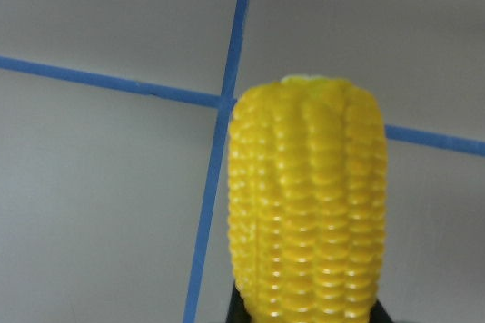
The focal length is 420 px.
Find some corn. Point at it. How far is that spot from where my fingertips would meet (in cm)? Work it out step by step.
Where the fingertips would meet: at (299, 304), depth ≈ 16.0 cm
Corn: at (307, 157), depth ≈ 12.2 cm
Forward = object depth - fingertip depth = 12.2 - 16.0 = -3.8 cm
Right of the fingertips ≈ 0.0 cm
Down from the fingertips ≈ -5.7 cm
Total distance = √(forward² + right² + down²) = √((-3.8)² + 0.0² + (-5.7)²) = 6.9 cm
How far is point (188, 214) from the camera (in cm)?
32.7
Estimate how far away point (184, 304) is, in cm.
33.2
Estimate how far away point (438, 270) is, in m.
0.296
